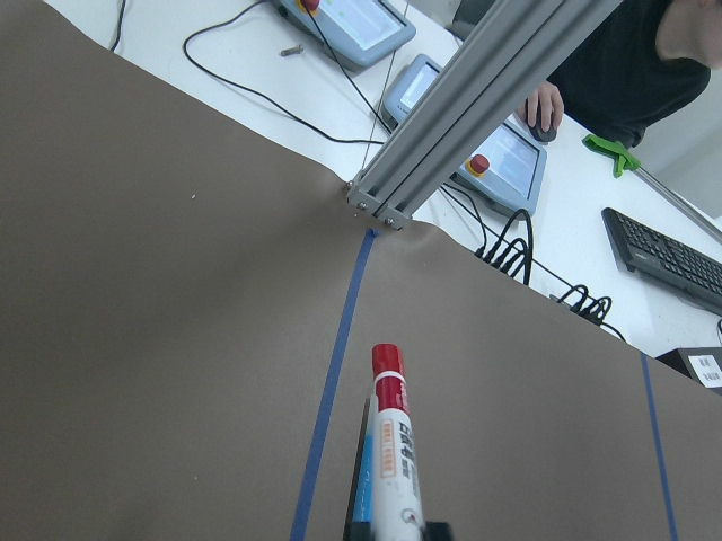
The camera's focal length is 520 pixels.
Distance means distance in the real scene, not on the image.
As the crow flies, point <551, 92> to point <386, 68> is 0.370 meters.
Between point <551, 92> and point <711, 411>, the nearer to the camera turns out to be point <711, 411>.
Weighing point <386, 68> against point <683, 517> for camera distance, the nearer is point <683, 517>.
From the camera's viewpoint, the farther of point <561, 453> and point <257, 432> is point <561, 453>.
